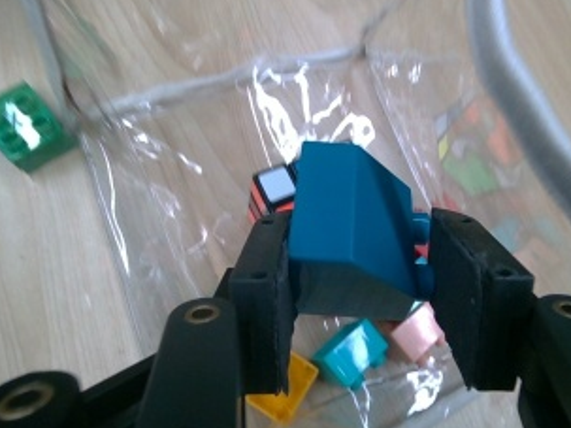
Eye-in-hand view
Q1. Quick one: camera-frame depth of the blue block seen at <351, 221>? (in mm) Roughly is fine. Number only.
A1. 86

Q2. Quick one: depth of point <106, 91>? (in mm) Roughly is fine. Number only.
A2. 266

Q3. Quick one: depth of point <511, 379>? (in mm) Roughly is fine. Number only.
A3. 71

